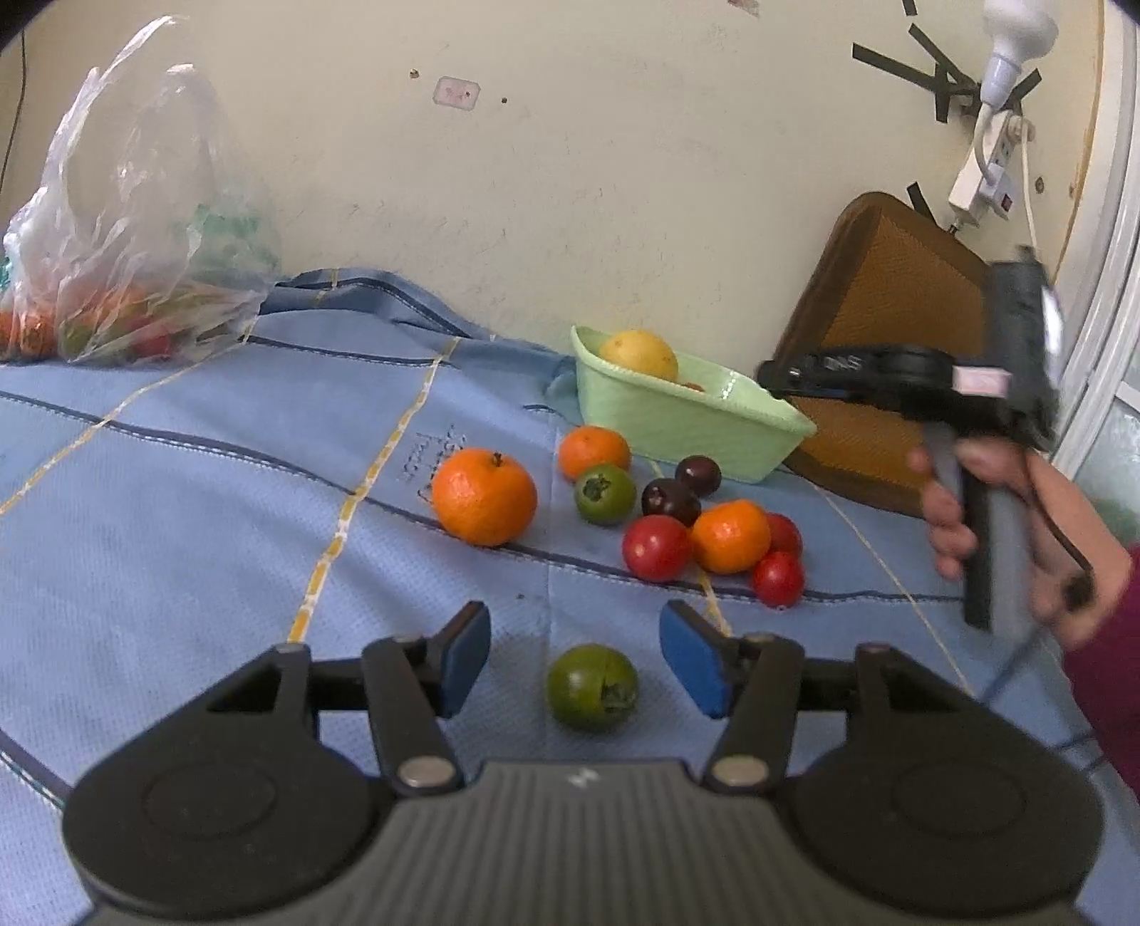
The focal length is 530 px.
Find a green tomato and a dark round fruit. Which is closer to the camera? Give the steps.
Green tomato: pixel (591, 683), depth ~ 14.2 cm
Dark round fruit: pixel (702, 467), depth ~ 30.2 cm
Comparison: 14.2 < 30.2
Closer: green tomato
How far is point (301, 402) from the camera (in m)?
0.260
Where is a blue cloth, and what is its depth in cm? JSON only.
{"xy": [164, 548], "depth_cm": 14.4}
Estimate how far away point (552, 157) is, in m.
0.358
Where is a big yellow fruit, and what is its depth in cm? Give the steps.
Pixel: (639, 352)
Edges: (606, 340), (678, 362)
Apparent size = sqrt((678 - 606)**2 + (362 - 340)**2) = 75 px
True size ~ 5.7 cm
Depth = focal length * true size / apparent size = 530 * 5.7 / 75 = 40.3 cm
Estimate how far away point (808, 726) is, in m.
0.169
